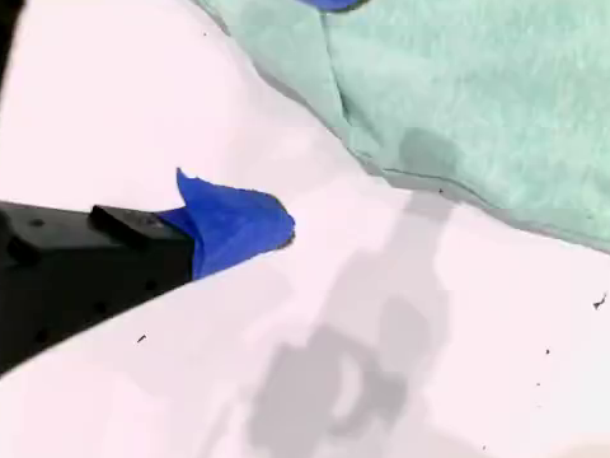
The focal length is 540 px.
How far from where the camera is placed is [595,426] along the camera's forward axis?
0.142m

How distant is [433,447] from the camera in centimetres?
16.0

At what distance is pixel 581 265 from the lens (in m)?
0.155

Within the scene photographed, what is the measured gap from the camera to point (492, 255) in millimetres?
166

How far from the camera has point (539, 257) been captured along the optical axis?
0.160 metres
